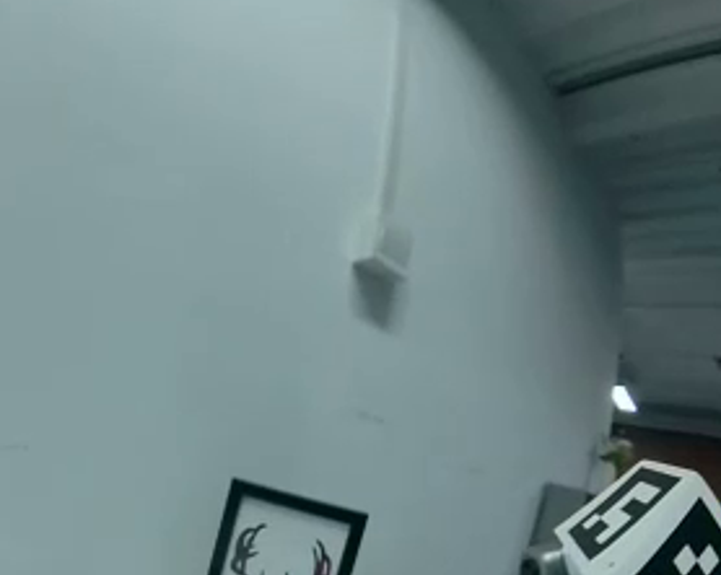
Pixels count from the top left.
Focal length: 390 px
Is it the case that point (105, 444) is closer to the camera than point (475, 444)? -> yes
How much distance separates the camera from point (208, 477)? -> 0.406 m
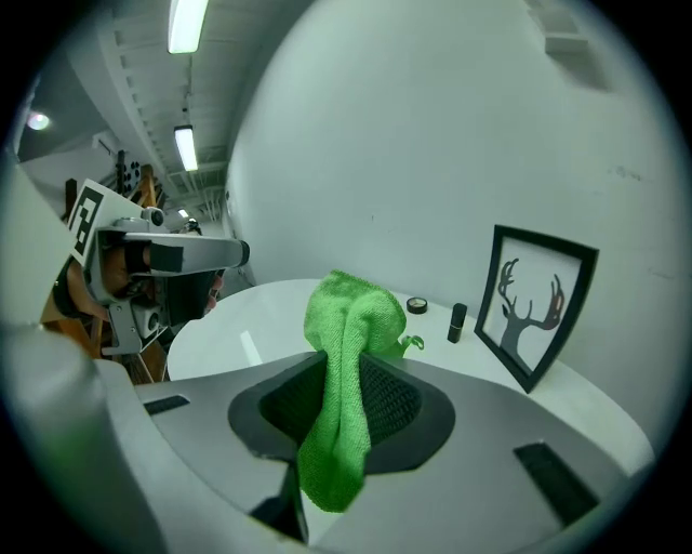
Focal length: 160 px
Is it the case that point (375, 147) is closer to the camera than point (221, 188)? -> yes
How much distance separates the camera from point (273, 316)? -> 0.442 m
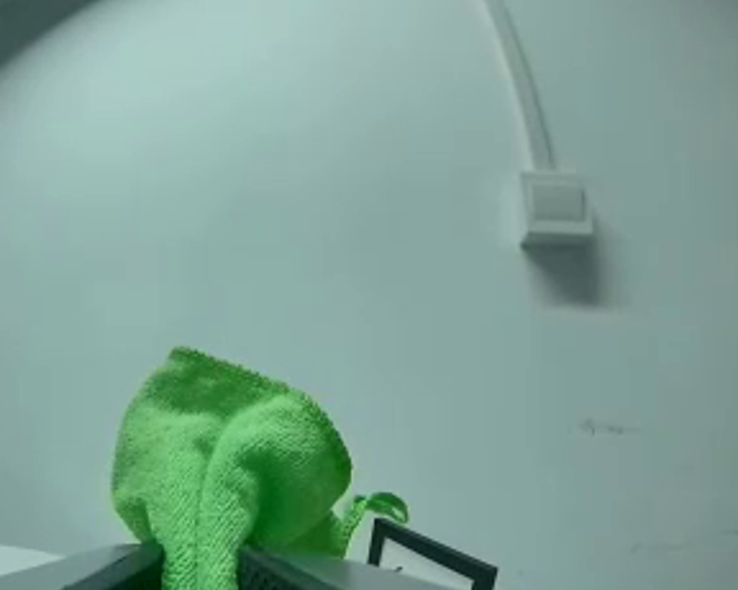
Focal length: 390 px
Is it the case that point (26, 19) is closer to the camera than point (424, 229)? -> no
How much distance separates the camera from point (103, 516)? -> 0.494 m
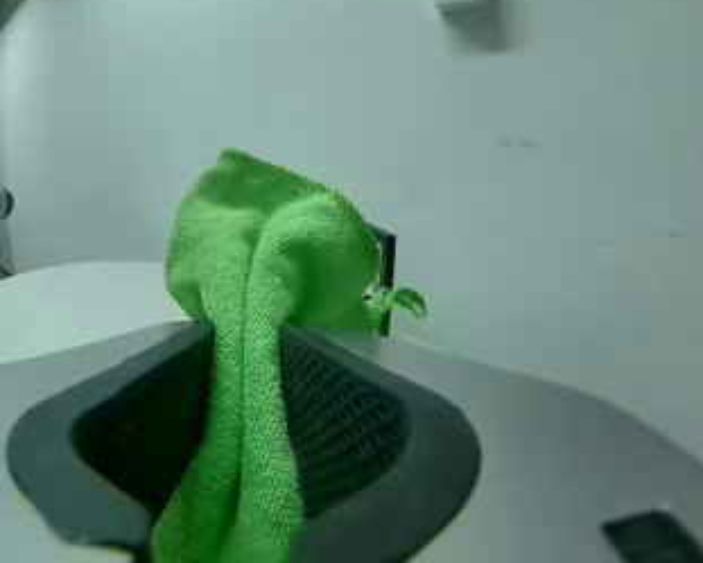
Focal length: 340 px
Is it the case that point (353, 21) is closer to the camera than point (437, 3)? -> no
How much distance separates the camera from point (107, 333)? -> 0.540 m
